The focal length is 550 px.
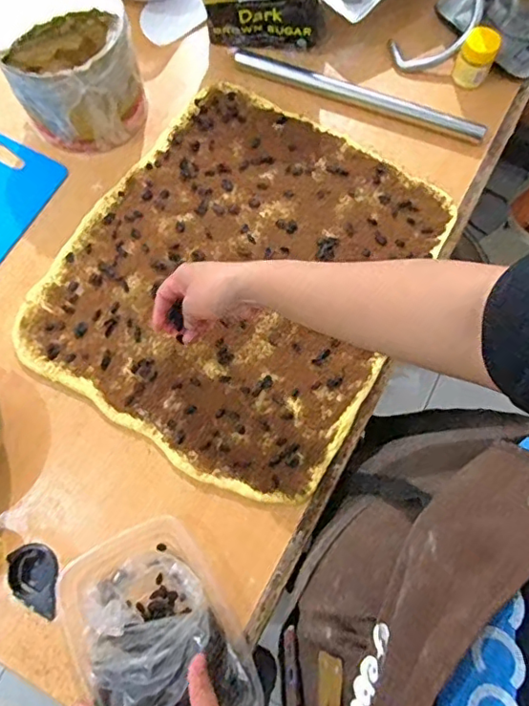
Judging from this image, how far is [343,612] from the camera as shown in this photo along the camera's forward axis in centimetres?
37.5

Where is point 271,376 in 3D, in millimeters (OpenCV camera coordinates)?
(8, 27, 622)

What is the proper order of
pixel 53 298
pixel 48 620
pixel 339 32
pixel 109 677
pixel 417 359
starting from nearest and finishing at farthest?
pixel 417 359
pixel 109 677
pixel 48 620
pixel 53 298
pixel 339 32

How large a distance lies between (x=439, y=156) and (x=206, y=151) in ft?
0.997

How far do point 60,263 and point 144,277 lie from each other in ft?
0.340

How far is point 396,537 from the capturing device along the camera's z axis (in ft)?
1.254

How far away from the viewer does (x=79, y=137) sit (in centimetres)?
69.1

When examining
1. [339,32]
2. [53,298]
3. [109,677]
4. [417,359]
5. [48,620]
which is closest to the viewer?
[417,359]

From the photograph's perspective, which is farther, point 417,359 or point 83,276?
point 83,276

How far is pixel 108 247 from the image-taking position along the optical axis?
67.0 centimetres

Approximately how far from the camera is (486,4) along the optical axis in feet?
2.368

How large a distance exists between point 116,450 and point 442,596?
449mm

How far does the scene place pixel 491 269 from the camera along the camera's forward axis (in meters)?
0.388

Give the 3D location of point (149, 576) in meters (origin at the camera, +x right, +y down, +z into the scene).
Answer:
(-0.120, 0.233, 0.576)

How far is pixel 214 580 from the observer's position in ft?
1.829

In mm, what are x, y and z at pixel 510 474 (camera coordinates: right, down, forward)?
(113, 56, 251)

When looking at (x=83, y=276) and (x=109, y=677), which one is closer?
(x=109, y=677)

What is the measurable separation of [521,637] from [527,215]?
1.028m

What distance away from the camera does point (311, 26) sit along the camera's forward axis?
0.723m

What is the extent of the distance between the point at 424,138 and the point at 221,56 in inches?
11.67

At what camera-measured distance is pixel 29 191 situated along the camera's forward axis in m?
0.708

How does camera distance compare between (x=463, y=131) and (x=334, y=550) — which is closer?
(x=334, y=550)

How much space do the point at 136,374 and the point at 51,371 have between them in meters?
0.096
